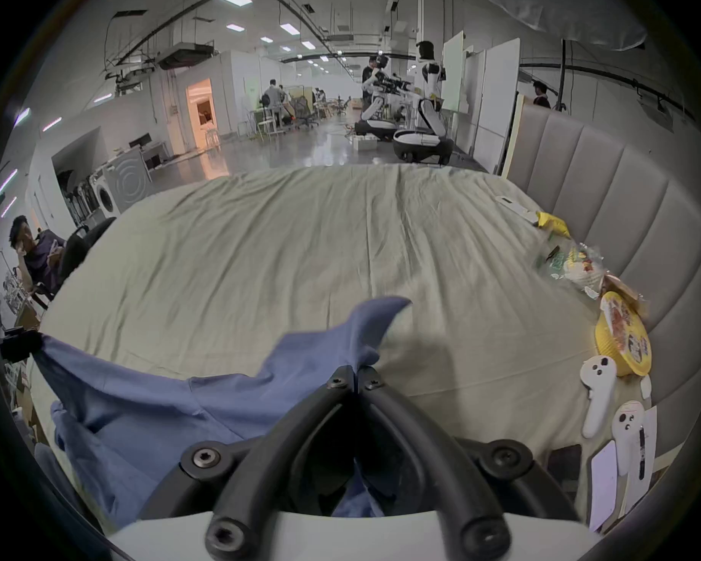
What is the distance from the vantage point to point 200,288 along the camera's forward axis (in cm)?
31.6

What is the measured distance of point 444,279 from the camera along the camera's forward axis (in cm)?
31.7

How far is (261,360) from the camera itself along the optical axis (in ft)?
0.782

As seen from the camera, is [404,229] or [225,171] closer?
[404,229]

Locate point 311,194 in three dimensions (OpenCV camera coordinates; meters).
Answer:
(-0.103, -0.225, 0.533)

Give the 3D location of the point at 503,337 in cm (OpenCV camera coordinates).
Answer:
(20.9, 7.9, 24.2)

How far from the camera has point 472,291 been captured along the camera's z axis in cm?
29.9

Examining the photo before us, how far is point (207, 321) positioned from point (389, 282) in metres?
0.281

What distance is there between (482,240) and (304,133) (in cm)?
504.9

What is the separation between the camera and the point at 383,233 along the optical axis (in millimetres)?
402

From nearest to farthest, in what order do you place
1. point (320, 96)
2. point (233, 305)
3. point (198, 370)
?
point (198, 370), point (233, 305), point (320, 96)

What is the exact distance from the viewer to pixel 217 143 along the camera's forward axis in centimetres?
440.7

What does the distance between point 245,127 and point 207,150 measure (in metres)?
1.282

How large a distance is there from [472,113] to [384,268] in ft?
11.296

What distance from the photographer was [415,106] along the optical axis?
1860 millimetres

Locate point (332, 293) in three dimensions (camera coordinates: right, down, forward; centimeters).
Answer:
(-2.5, 1.8, 30.7)

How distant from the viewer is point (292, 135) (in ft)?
13.197

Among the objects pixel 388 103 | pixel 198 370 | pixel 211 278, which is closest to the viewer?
pixel 198 370

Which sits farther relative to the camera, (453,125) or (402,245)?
(453,125)

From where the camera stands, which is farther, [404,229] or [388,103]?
[388,103]

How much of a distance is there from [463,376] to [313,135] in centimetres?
491.1

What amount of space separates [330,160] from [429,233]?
8.434 feet

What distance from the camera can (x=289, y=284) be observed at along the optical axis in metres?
0.320
